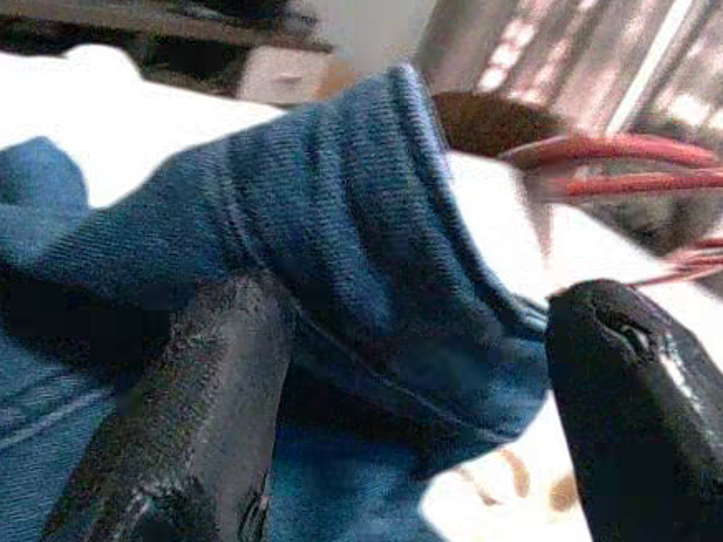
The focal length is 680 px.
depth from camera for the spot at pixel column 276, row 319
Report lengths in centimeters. About 9.5cm from the camera.
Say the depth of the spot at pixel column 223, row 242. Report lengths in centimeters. I'd say 11.9cm.
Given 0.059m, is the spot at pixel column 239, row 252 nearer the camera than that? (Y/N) N
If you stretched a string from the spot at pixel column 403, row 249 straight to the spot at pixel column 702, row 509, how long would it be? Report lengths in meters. Somewhere around 0.065m.
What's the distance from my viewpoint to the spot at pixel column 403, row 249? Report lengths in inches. Somewhere near 4.6in.
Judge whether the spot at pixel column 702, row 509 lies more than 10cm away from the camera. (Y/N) N
